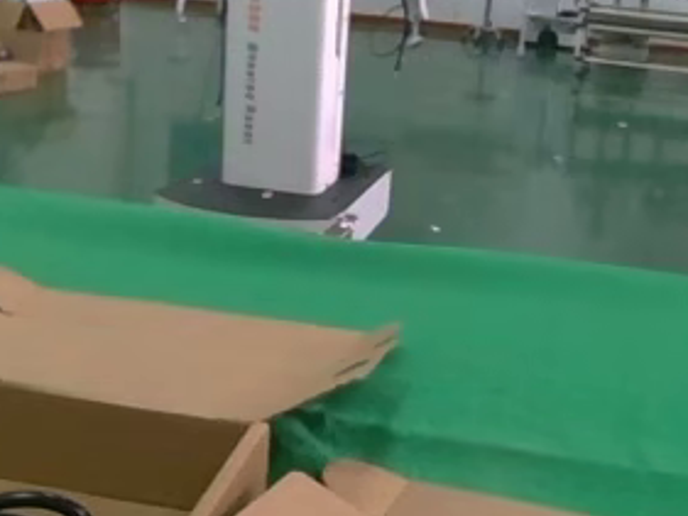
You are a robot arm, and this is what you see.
Question: The spot at pixel (295, 421): more than 32 cm from the lens or not?
Answer: Yes

Question: need distance the spot at pixel (280, 404) to the spot at pixel (402, 262)
Measure in cm. A rough figure will do. Just the number.
Answer: 32

Question: Of the spot at pixel (402, 262) and the spot at pixel (62, 172), which is a longer way from the camera?
Answer: spot at pixel (62, 172)

